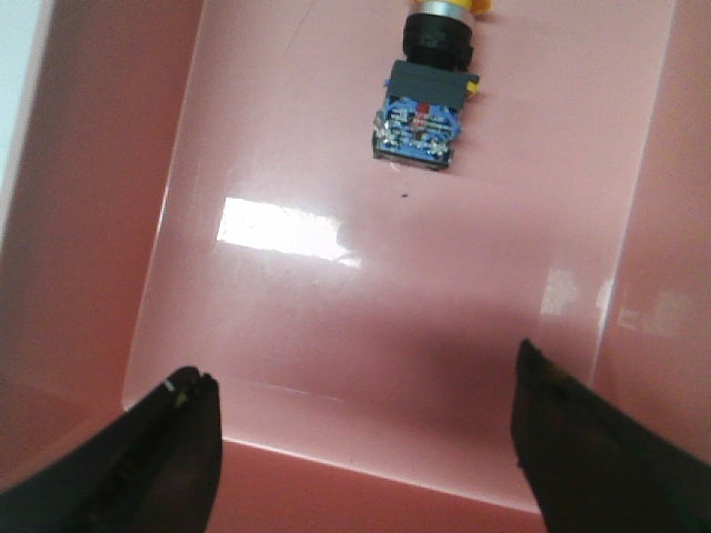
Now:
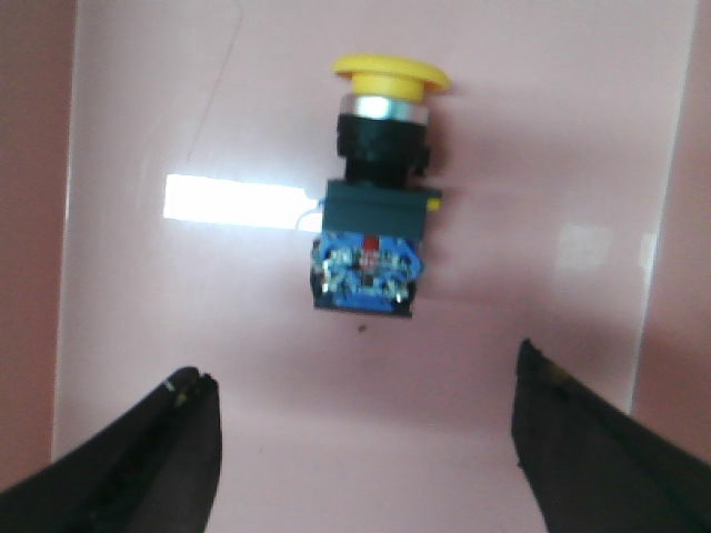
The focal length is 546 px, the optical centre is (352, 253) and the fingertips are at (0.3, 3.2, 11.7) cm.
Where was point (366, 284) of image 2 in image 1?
[416, 139]
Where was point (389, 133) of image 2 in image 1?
[445, 26]
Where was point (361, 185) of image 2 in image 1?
[420, 65]
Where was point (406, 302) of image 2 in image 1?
[445, 155]
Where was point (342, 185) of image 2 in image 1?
[406, 63]
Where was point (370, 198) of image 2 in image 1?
[426, 74]
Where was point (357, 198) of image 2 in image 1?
[417, 73]
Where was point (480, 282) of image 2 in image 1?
[500, 167]
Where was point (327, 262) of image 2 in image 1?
[388, 121]
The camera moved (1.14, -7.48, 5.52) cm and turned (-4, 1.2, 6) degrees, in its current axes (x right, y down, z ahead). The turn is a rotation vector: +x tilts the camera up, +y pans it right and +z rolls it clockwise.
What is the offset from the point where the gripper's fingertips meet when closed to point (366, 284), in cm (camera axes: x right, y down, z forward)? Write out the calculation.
Same point in image 1: (416, 139)
Lens distortion: small
Without the rotation = (416, 139) rotated by (4, -1.2, -6) degrees = (391, 93)
Disparity in y = 93 - 284 = -191 px
Pixels from centre = 93 - 253 = -160 px
Depth = (focal length * move down - pixels from centre * move ahead) / disparity = (546 * (-7.48) - (-160) * 5.52) / (-191) = (-4084.08 - (-883.2)) / (-191) = -3200.88 / (-191) = 16.8 cm
Right of the camera = (x - centre x) * depth / focal length = (366 - 352) * 16.8 / 546 = 0.4 cm
Down from the camera = (y - centre y) * depth / focal length = (284 - 253) * 16.8 / 546 = 1.0 cm
From the fingertips = (right, down, depth) - fingertips = (0.4, 1.0, 16.8) - (0.3, 3.2, 11.7) = (0.1, -2.2, 5.1) cm
Between the fingers? no
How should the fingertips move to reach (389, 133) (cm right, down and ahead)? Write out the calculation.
Same point in image 1: (445, 26)
Lens distortion: small
Without the rotation = (445, 26) rotated by (4, -1.2, -6) degrees = (409, -28)
Disparity in y = -28 - 133 = -161 px
Pixels from centre = -28 - 253 = -281 px
Depth = (focal length * move down - pixels from centre * move ahead) / disparity = (546 * (-7.48) - (-281) * 5.52) / (-161) = (-4084.08 - (-1551.12)) / (-161) = -2532.96 / (-161) = 15.7 cm
Right of the camera = (x - centre x) * depth / focal length = (389 - 352) * 15.7 / 546 = 1.1 cm
Down from the camera = (y - centre y) * depth / focal length = (133 - 253) * 15.7 / 546 = -3.5 cm
From the fingertips = (right, down, depth) - fingertips = (1.1, -3.5, 15.7) - (0.3, 3.2, 11.7) = (0.8, -6.7, 4.0) cm
Between the fingers? no
